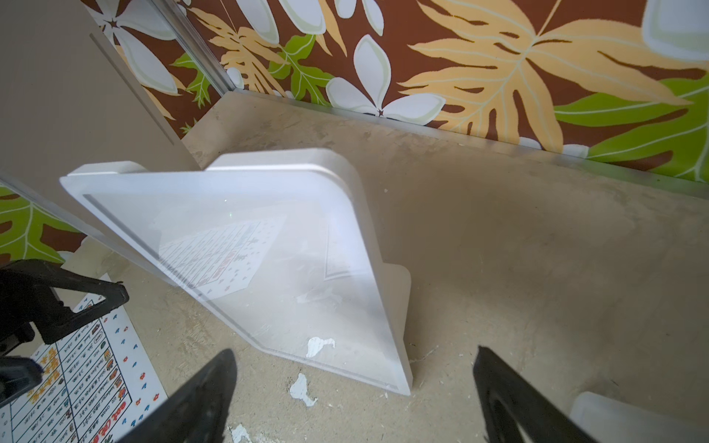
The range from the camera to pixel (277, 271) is 126 millimeters.
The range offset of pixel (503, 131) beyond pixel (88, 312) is 115 millimeters.
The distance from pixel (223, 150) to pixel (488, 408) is 551 millimeters.
